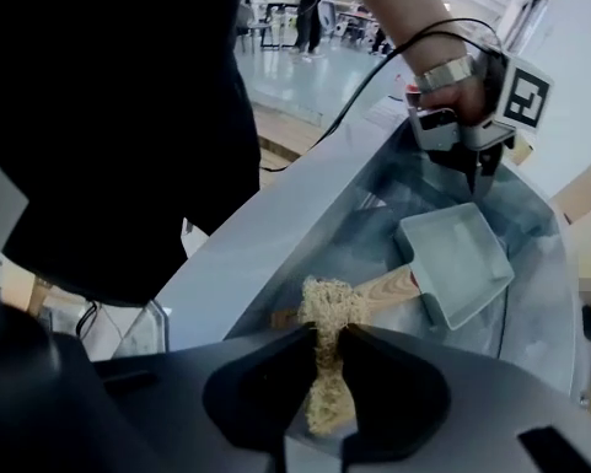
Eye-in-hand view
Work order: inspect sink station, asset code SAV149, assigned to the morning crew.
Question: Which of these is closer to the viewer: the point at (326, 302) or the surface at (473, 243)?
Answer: point at (326, 302)

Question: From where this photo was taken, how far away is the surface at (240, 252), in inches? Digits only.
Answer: 4.6

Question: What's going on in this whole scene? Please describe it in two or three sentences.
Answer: A square pan with a wooden handle rests in a grey basin, and dark gripper fingers in the foreground hold a rough, tan item near its handle. A person's hand reaches in from the top with another device that has a black-and-white square marker on it. Behind them is a bright room with a pale floor and people's legs in the distance.

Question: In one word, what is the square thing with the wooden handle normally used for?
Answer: Cooking

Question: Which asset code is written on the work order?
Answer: The asset code is SAV149.

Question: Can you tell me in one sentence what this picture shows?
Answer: A gripper's dark fingers hold a tan, rough-textured item over a grey basin containing a square pan with a wooden handle, while a person's hand works a second device nearby.

